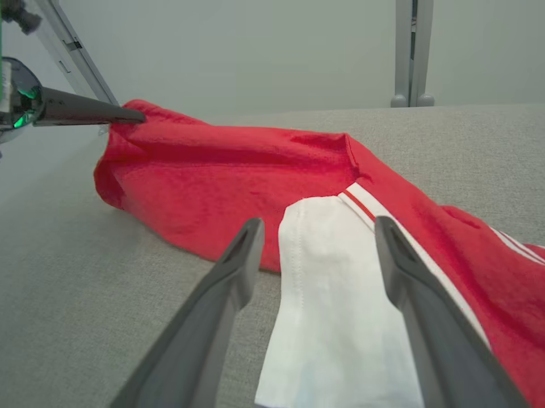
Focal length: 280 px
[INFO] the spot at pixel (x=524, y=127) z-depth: 27.2 cm
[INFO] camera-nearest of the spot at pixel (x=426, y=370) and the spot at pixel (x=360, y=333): the spot at pixel (x=426, y=370)
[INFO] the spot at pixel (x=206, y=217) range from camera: 27.0 cm
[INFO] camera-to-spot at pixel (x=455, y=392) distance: 5.0 cm
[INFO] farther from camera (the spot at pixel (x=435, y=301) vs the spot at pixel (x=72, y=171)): the spot at pixel (x=72, y=171)
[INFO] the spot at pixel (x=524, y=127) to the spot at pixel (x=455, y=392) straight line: 35.1 cm
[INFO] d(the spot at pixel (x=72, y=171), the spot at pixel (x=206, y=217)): 33.6 cm
